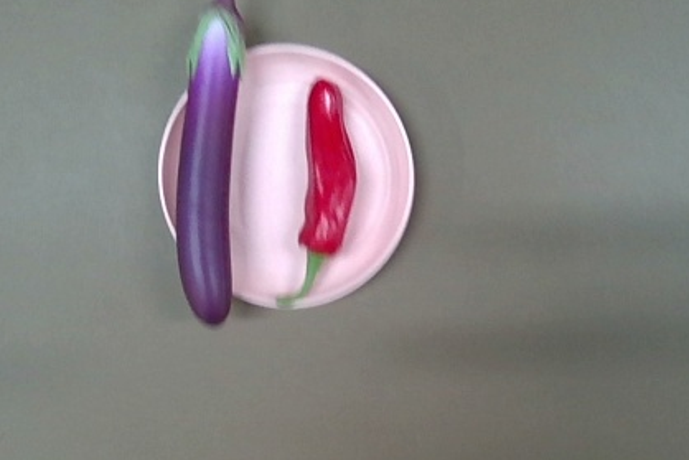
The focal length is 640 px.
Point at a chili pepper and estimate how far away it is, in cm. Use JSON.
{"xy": [332, 160], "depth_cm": 47.8}
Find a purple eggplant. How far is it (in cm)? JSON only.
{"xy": [215, 58], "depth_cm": 44.0}
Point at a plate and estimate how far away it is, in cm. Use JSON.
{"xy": [269, 164], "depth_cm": 51.1}
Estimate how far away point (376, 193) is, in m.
0.513
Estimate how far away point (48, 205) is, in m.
0.519
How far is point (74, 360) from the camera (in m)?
0.543
